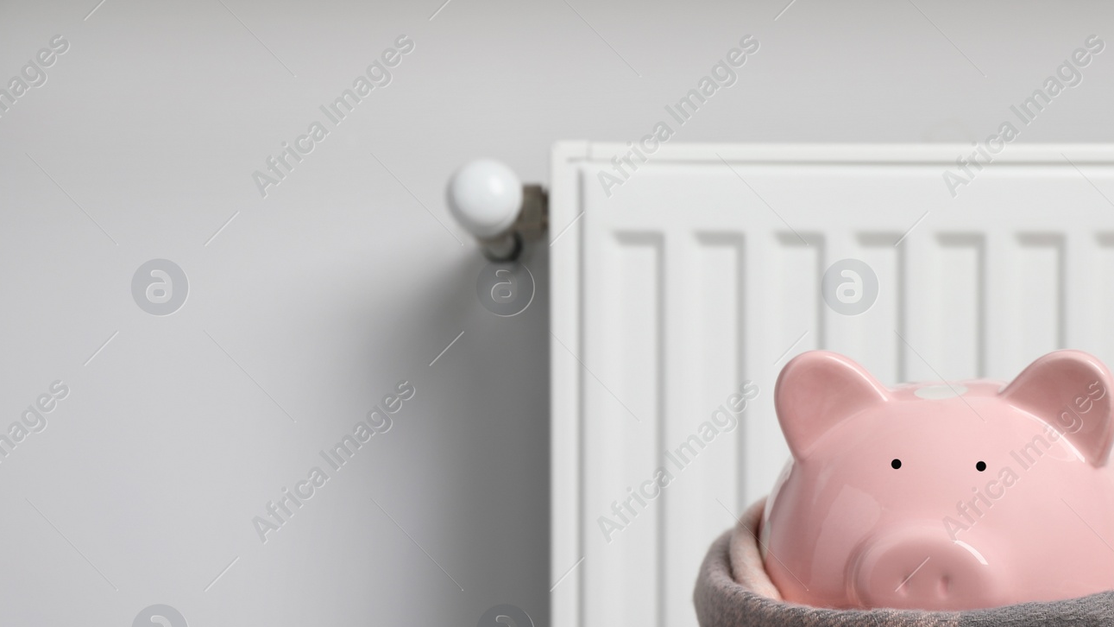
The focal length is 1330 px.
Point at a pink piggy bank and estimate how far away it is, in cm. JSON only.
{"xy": [956, 490], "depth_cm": 51.6}
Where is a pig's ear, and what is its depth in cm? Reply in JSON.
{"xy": [1071, 400], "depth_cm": 53.7}
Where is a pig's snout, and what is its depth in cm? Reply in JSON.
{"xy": [924, 573], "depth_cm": 50.8}
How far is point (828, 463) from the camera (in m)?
0.547
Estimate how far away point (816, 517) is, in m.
0.539
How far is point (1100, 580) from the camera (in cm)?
52.6
